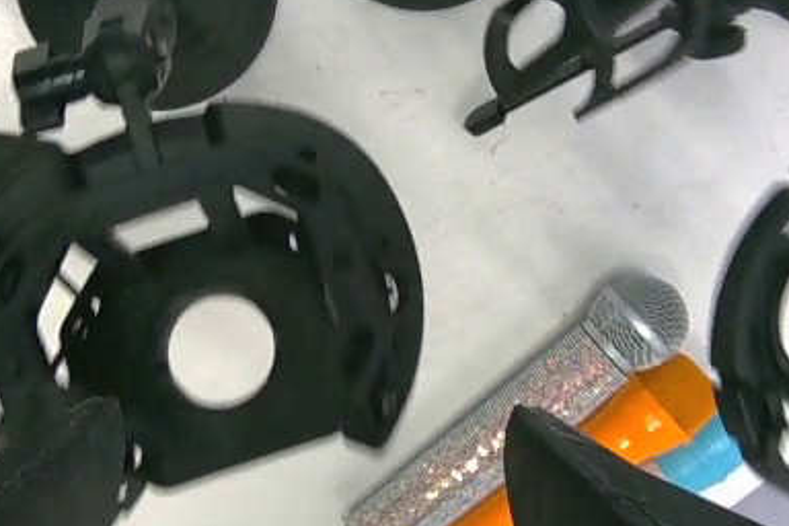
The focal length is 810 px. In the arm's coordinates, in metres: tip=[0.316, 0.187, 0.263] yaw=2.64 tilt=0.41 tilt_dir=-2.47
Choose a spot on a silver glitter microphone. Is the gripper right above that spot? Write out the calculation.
Silver glitter microphone: pixel (635, 325)
Spot straight below the gripper: (268, 249)
Gap right in the image ~ 0.204 m
Gap up in the image ~ -0.116 m
Image right, in the arm's axes = (cos(yaw), sin(yaw)) = (cos(2.64), sin(2.64)) = (-0.877, 0.481)
Image up, in the arm's axes = (-sin(yaw), cos(yaw)) = (-0.481, -0.877)
Move = gap right * image right + gap up * image up = 0.204 * (-0.877, 0.481) + (-0.116) * (-0.481, -0.877) = (-0.123, 0.200) m
New position = tip + move = (0.316, 0.187) + (-0.123, 0.200) = (0.193, 0.387) m
Length of the move = sqrt((-0.123)**2 + 0.200**2) = 0.235 m
Lined up (within 0.02 m)? 0.235 >= 0.02, so no
